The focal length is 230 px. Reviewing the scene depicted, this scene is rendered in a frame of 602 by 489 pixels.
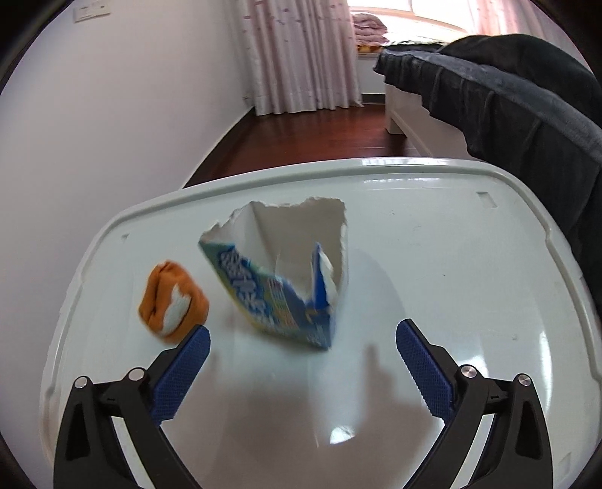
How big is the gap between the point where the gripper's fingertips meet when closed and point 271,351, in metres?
0.03

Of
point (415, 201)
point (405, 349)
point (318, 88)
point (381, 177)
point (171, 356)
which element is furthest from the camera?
point (318, 88)

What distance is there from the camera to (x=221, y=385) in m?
0.13

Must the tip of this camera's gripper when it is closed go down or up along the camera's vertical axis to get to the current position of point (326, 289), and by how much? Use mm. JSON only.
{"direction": "up", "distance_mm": 27}

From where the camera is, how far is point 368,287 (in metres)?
0.16

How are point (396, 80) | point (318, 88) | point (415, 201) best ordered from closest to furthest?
point (415, 201) < point (396, 80) < point (318, 88)

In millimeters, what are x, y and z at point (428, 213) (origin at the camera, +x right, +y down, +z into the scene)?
(115, -45, 189)

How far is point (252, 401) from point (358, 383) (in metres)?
0.06

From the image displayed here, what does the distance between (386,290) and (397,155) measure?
101.8 centimetres

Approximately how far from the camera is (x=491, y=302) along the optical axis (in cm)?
12.8

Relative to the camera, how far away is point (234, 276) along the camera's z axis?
0.311 ft

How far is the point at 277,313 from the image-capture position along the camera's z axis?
0.346 feet

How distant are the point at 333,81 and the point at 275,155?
2.764 feet

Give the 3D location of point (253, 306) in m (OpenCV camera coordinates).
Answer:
(-0.024, 0.022, 0.109)

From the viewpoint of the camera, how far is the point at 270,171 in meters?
0.26

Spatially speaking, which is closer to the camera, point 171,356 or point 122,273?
point 171,356

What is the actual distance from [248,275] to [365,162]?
21.1 centimetres

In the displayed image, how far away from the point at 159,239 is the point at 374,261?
0.23m

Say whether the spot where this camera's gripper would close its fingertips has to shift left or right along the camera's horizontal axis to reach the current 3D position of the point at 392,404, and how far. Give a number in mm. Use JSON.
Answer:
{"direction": "right", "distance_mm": 49}

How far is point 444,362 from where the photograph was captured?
70 millimetres

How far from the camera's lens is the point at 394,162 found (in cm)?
23.4

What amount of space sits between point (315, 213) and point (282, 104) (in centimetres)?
179.2

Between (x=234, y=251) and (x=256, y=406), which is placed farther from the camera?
(x=256, y=406)

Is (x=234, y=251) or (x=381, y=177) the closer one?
(x=234, y=251)

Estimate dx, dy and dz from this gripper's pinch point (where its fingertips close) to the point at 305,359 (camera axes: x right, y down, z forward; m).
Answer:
(0.000, 0.023, 0.003)

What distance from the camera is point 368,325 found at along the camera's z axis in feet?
0.46

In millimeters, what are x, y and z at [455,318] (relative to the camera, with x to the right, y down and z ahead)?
(102, 38, 129)
